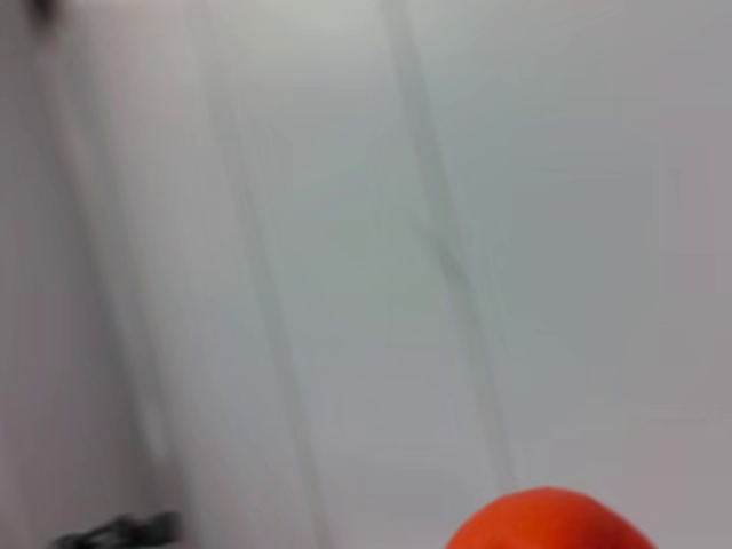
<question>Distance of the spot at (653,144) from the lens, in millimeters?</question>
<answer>Roughly 318 millimeters.</answer>
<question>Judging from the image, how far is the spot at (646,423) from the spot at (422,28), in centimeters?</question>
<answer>Roughly 25.0 centimeters.</answer>
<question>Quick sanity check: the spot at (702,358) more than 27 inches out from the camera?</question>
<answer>No.</answer>
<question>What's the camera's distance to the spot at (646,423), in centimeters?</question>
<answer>Roughly 34.5 centimeters.</answer>
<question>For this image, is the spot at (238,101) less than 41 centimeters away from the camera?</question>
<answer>No.</answer>
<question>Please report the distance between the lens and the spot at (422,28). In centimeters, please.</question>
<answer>Roughly 40.7 centimeters.</answer>
